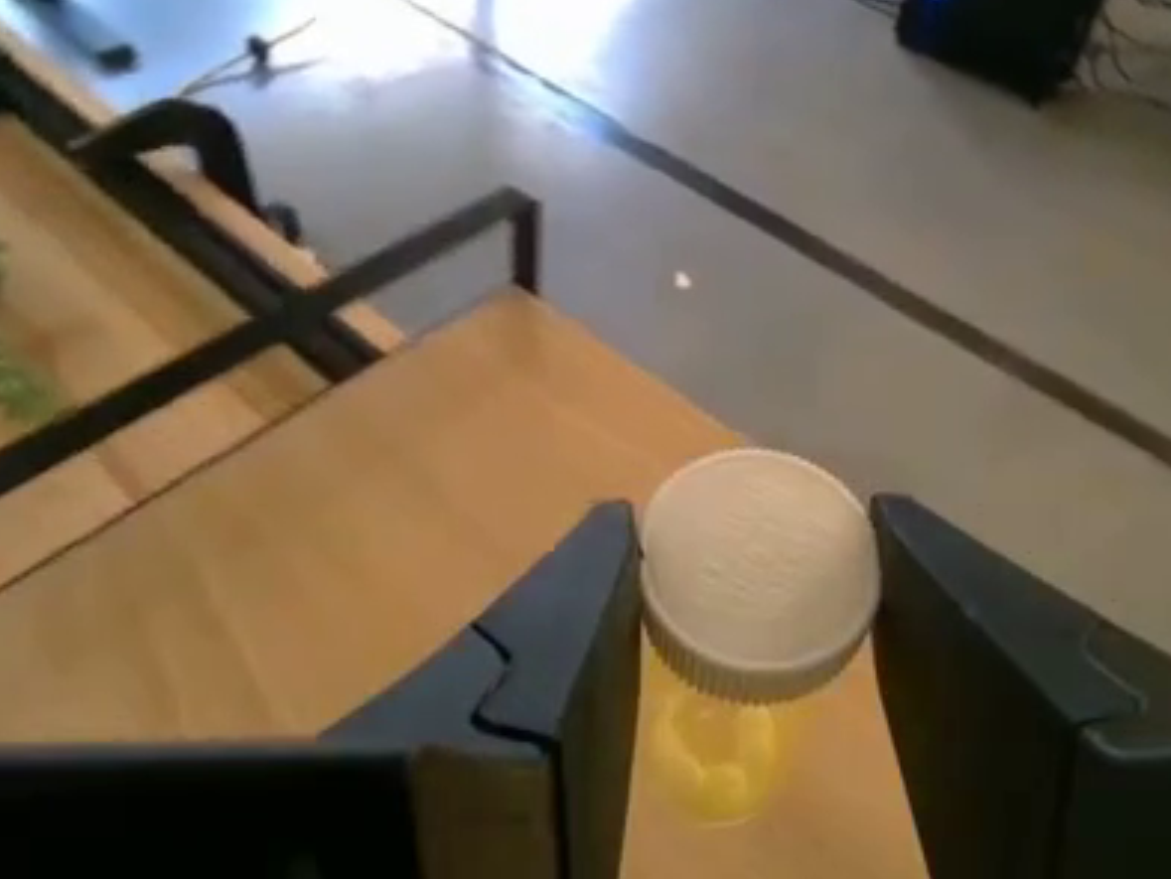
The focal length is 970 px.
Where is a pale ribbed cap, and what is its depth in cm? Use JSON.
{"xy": [758, 537], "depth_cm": 9.9}
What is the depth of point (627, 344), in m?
1.753
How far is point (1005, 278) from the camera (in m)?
2.044
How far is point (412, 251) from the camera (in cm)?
24.1
